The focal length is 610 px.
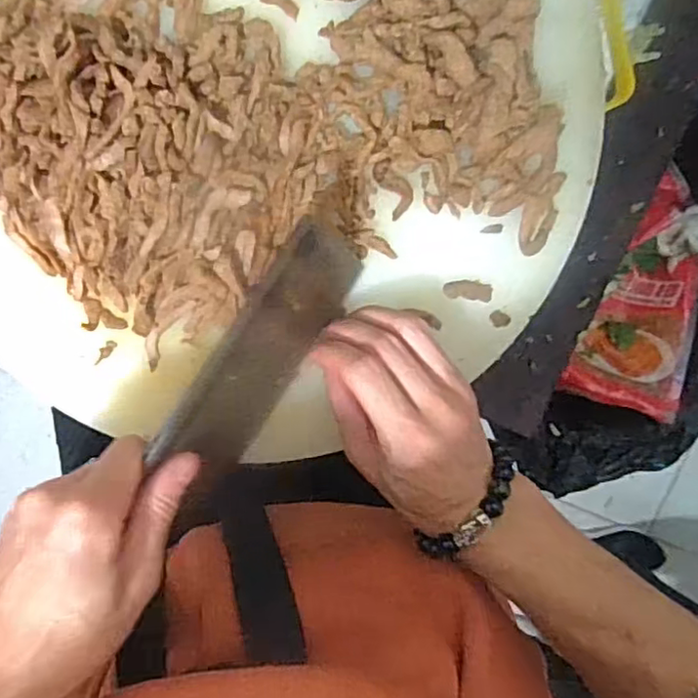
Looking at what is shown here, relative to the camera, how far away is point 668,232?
86.4 centimetres

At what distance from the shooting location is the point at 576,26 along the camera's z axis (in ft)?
1.248

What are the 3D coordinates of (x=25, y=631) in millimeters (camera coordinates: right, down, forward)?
(-135, 117, 247)

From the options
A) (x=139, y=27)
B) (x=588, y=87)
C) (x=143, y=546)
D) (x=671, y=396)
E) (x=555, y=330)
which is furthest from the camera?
(x=671, y=396)

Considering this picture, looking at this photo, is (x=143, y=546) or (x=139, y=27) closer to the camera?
(x=143, y=546)

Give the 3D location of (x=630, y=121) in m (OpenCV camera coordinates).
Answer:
(0.306, -0.257, 0.725)

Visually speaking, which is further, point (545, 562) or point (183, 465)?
point (545, 562)

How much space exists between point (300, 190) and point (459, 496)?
0.620 ft

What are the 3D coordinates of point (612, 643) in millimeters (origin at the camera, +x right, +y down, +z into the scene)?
(126, 144, 340)

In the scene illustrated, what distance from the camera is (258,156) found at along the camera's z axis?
0.346 m

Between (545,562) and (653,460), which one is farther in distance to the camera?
(653,460)

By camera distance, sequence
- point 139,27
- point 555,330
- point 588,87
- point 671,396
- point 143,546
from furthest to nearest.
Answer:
1. point 671,396
2. point 555,330
3. point 588,87
4. point 139,27
5. point 143,546

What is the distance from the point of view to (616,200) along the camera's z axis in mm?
739

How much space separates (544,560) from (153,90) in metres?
0.329

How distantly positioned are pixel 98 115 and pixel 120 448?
0.178 m

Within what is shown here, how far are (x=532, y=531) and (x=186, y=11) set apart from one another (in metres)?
0.344

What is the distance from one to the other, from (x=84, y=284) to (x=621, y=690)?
1.149 feet

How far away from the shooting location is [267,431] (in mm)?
385

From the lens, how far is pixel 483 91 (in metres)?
0.340

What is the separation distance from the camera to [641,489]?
5.291ft

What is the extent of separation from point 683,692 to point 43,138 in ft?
1.382

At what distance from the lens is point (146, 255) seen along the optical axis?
0.331 m

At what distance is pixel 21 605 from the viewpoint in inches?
9.82
